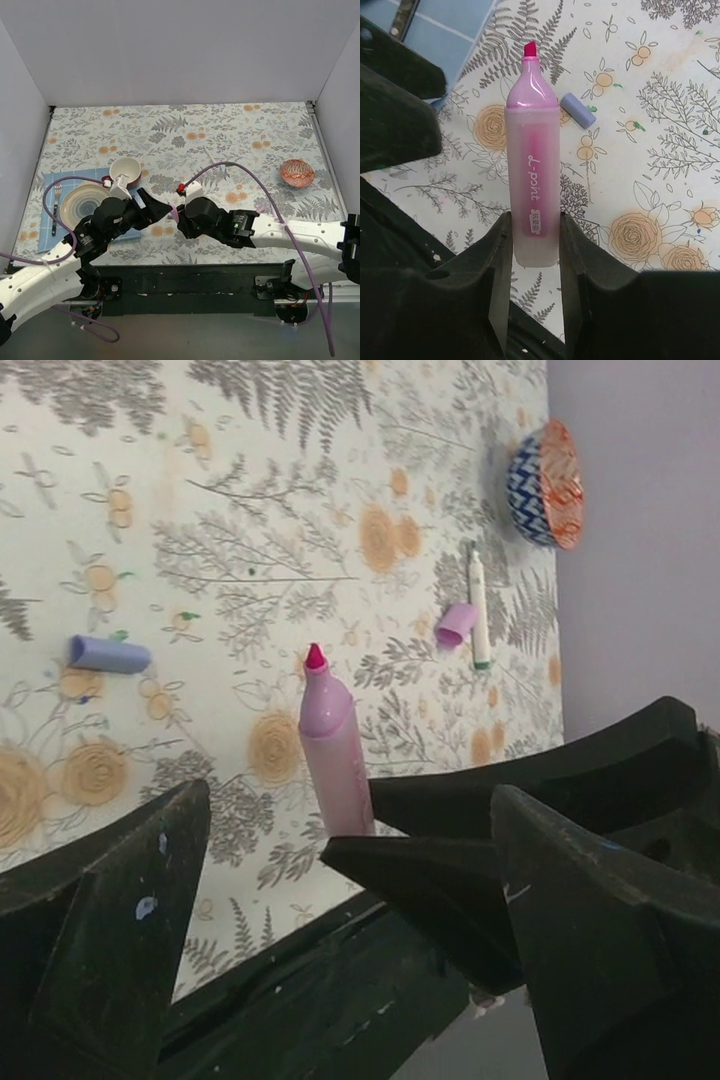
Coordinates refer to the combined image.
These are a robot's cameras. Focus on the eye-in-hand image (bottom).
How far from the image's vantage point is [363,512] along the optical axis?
1.297 feet

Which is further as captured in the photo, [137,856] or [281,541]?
[281,541]

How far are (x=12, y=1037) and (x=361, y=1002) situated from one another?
1.189 feet

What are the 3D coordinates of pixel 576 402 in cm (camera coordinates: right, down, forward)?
(26.2, -38.3, 70.9)

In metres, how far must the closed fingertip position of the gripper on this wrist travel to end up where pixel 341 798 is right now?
0.046

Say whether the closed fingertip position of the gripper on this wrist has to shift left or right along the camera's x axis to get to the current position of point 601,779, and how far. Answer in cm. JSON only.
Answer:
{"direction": "right", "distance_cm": 8.2}

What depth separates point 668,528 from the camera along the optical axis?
26.45 inches

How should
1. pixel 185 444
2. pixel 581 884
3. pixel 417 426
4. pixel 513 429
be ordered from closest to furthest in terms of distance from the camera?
pixel 581 884
pixel 185 444
pixel 417 426
pixel 513 429

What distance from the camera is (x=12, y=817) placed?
0.714 feet

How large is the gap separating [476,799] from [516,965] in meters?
0.059

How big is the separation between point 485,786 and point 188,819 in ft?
0.372

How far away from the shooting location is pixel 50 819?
0.751 ft

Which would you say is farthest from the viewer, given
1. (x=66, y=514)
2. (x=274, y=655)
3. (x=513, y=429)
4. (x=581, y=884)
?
(x=513, y=429)

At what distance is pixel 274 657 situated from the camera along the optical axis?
0.329 meters

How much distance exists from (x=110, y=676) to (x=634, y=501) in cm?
65.7

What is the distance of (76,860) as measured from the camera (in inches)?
3.61

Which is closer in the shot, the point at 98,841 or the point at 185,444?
the point at 98,841

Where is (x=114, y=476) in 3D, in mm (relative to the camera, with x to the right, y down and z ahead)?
(-106, -105, 251)

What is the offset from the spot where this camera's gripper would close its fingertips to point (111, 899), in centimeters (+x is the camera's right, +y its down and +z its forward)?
(-3.6, 0.8, -5.9)

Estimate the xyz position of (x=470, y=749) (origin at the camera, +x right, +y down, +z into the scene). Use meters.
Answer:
(0.097, 0.026, 0.522)

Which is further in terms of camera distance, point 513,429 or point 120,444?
point 513,429

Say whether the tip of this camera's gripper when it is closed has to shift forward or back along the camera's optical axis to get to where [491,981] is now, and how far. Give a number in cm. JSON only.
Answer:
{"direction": "forward", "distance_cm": 5.9}

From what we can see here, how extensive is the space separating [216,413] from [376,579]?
0.151 m

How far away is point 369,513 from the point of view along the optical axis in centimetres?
40.0

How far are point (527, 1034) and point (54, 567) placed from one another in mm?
643

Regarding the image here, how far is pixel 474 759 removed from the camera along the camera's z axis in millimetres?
527

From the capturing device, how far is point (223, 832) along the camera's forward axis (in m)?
0.299
